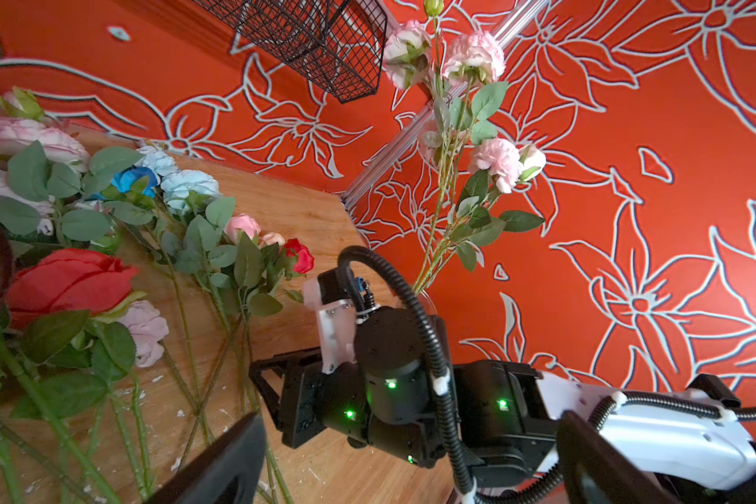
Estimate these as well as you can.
Query: Would it be a mistake to describe the pink bloom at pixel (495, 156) as being to the left of the red rose at pixel (78, 280) in this photo?
Result: yes
Query: A person stands in front of the camera, facing it. Which of their hands, right or left, is nearer to the red rose at pixel (78, 280)?
Result: right
Query: Cropping away the lower part of the picture bit by bit, which of the red rose at pixel (78, 280) or the pink bloom is the last to remain?
Result: the pink bloom
Query: To get the pink bloom more centred, should the arm rotate the camera a bit right?
Result: yes
Query: First claim: the pink bloom is nearer the camera than the red rose at pixel (78, 280). Second claim: the red rose at pixel (78, 280) is nearer the camera than the pink bloom. Which is false, the second claim or the first claim?
Result: the first claim
